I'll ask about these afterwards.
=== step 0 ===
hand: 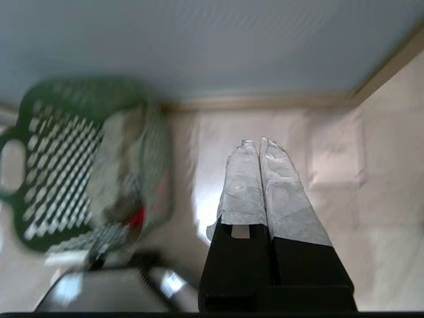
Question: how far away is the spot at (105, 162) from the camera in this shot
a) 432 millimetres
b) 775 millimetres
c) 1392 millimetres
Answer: b

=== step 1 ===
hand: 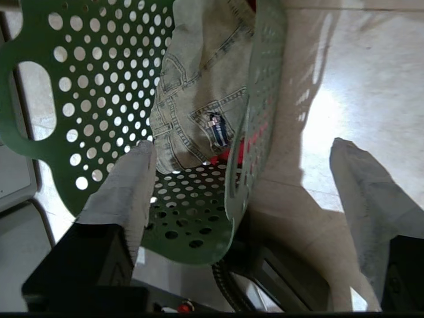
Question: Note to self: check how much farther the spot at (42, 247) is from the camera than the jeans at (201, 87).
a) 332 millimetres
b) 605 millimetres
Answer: b

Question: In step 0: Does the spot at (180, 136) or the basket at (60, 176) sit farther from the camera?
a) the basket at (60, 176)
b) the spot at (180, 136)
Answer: b

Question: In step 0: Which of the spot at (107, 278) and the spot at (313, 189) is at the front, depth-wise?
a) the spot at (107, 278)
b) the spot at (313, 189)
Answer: a

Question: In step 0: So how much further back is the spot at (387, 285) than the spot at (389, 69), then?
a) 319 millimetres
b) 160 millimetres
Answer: b

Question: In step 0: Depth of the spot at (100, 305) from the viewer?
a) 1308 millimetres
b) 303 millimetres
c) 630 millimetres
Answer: c

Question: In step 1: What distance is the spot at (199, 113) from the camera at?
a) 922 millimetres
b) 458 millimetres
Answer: b

